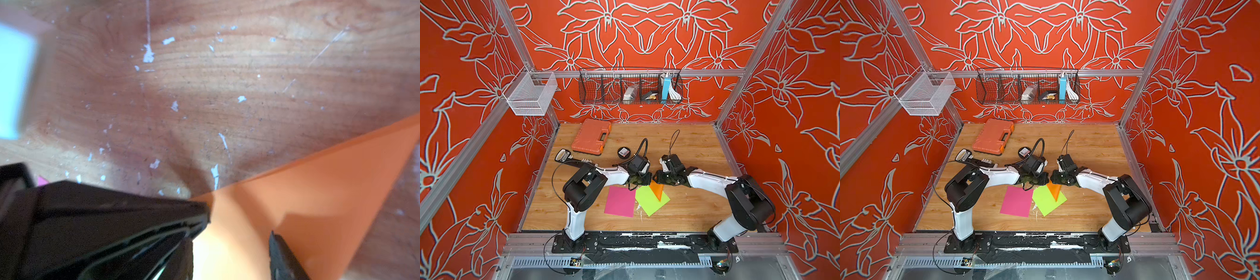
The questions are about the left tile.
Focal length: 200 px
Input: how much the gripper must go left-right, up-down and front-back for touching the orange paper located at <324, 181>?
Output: The move that takes the tool tip to the orange paper located at <324, 181>, in its own frame, is 4.6 centimetres right, 2.3 centimetres up and 1.9 centimetres forward.
